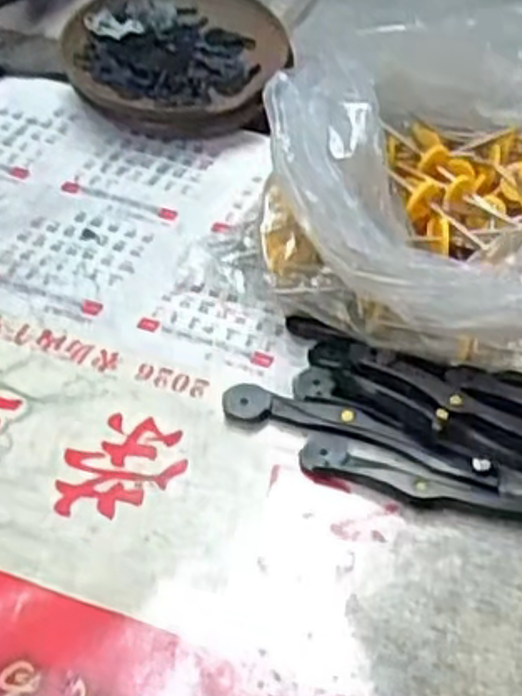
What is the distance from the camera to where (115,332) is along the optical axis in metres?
0.45

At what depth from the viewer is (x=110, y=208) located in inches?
19.96

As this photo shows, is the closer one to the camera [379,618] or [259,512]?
[379,618]

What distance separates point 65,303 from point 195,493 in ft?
0.40

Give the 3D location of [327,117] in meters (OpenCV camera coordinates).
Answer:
(0.026, -0.086, 0.397)

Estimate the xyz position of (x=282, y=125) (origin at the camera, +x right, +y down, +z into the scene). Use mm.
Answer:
(9, -86, 411)

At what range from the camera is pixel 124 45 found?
0.56m

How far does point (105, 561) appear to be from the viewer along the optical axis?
369 millimetres

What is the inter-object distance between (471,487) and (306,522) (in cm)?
6.3

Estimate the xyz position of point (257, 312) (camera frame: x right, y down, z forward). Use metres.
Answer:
(-0.001, -0.015, 0.453)

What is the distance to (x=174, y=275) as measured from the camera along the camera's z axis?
47.3 centimetres

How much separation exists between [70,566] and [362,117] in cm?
19.5

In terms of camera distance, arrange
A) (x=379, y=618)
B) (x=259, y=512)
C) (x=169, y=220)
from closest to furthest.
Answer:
(x=379, y=618), (x=259, y=512), (x=169, y=220)

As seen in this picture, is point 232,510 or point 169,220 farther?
point 169,220

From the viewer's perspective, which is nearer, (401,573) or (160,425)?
(401,573)

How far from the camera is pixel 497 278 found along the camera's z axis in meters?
0.38

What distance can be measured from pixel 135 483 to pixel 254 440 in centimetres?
4.9

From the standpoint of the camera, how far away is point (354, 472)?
0.39m

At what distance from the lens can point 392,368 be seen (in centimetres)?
40.6

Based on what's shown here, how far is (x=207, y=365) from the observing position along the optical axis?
17.10 inches

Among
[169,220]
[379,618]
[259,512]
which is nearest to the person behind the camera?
[379,618]

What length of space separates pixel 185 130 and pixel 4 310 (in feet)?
0.47

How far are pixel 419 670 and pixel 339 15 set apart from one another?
0.42m
